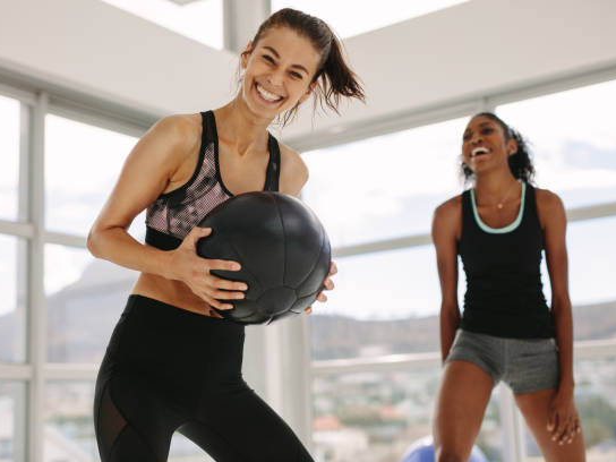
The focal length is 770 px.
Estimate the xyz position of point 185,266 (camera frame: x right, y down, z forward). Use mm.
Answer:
(-248, 72, 1546)

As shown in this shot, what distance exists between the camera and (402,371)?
17.4 ft

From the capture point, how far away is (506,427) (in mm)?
4828

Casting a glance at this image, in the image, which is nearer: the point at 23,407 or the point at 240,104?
the point at 240,104

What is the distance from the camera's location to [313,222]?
5.67ft

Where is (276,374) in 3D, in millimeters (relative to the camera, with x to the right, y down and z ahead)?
(-238, 1094, 5846)

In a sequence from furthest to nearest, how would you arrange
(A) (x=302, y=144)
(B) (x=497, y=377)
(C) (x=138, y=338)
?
(A) (x=302, y=144) → (B) (x=497, y=377) → (C) (x=138, y=338)

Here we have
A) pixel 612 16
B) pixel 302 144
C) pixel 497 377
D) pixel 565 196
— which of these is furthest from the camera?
pixel 302 144

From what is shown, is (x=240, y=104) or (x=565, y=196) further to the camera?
(x=565, y=196)

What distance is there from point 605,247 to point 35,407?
353 cm

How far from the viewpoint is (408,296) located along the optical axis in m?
5.38

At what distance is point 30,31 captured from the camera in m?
3.99

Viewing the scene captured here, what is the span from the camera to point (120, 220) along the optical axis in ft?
5.56

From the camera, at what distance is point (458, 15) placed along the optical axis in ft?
14.2

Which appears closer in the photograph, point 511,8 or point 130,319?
point 130,319

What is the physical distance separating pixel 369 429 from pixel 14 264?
266cm

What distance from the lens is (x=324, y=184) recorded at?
5966 millimetres

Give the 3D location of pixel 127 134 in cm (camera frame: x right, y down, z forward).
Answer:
(-129, -69, 545)

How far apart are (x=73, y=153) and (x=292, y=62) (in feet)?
11.6

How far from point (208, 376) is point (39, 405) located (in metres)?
3.12

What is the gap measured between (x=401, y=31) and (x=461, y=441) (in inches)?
107

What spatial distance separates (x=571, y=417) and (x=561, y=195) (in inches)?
94.2

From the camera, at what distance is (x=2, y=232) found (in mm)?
4470
